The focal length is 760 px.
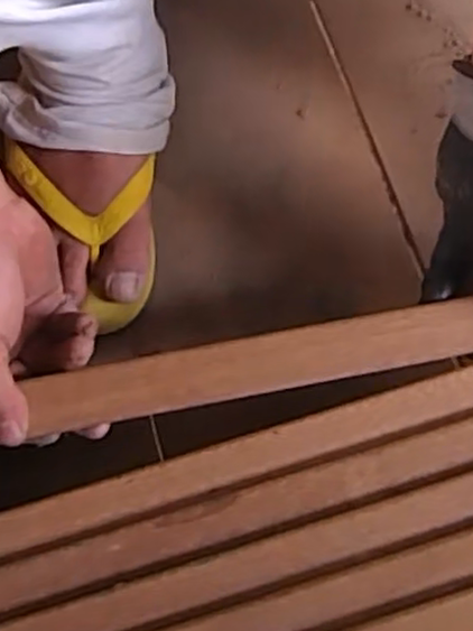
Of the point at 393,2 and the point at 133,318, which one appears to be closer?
the point at 133,318

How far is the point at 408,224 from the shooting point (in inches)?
19.94

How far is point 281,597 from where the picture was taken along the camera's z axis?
0.38 meters

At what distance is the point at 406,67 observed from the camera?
21.29 inches

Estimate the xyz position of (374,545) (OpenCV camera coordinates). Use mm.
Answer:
(69, 113, 384)

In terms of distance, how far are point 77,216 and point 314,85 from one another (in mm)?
196

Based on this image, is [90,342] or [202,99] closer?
[90,342]

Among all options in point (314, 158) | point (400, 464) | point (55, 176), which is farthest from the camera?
point (314, 158)

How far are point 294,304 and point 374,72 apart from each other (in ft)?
0.61

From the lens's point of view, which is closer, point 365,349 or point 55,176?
point 365,349

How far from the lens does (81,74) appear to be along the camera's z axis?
17.74 inches

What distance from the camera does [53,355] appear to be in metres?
0.42

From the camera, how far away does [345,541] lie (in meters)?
0.38

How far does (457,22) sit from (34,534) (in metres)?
0.44

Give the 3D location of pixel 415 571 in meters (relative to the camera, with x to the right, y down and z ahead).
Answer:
(0.088, 0.124, 0.377)

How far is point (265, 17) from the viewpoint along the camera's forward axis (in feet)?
1.82

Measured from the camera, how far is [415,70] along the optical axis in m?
0.54

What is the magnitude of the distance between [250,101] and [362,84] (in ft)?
0.27

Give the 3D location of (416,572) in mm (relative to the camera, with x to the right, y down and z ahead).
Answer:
(88, 125, 377)

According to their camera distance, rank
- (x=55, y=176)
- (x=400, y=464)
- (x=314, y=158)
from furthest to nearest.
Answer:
(x=314, y=158)
(x=55, y=176)
(x=400, y=464)

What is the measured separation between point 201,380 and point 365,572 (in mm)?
126

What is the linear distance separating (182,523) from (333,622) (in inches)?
3.43

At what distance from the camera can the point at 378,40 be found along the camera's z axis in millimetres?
551
